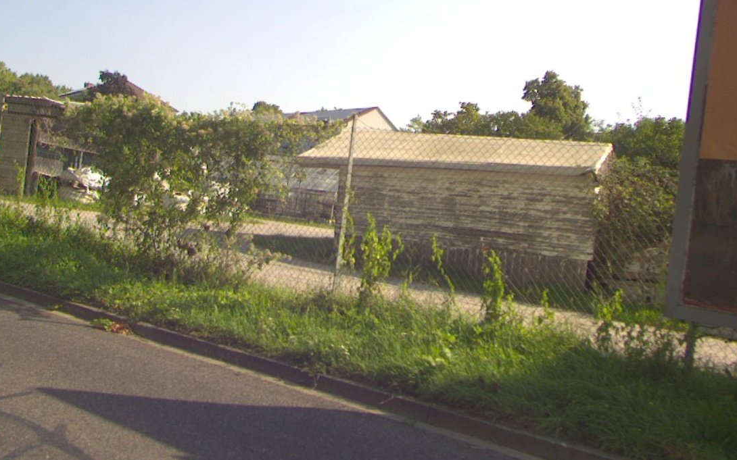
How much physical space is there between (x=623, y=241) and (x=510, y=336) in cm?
710

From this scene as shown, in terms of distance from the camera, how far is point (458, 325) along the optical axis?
247 inches

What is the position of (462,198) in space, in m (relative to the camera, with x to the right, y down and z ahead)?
(1.77, -0.59, 13.08)

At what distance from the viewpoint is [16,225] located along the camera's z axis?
9.06m

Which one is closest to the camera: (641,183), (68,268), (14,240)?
(68,268)

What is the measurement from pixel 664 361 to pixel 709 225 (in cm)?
109

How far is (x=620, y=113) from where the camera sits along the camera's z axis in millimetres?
17665

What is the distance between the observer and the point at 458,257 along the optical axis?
1309 centimetres

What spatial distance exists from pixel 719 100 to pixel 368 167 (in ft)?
28.9

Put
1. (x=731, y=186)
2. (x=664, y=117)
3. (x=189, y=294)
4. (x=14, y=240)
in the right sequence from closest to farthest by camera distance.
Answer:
(x=731, y=186)
(x=189, y=294)
(x=14, y=240)
(x=664, y=117)

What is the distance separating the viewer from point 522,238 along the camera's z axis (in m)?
12.7

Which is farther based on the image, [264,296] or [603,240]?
[603,240]

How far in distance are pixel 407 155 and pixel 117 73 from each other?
2668 inches

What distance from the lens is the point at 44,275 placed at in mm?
7226

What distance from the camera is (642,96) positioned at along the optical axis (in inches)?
726

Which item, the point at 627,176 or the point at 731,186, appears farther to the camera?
the point at 627,176

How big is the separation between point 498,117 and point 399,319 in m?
52.1

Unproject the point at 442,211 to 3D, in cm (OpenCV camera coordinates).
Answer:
(142, -35, 1323)

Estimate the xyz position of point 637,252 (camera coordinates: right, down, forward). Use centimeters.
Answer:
(461, 36, 1204)

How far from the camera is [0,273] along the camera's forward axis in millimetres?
7405

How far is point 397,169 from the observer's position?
44.7 ft

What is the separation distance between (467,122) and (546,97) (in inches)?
958

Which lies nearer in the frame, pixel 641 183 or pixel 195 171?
pixel 195 171
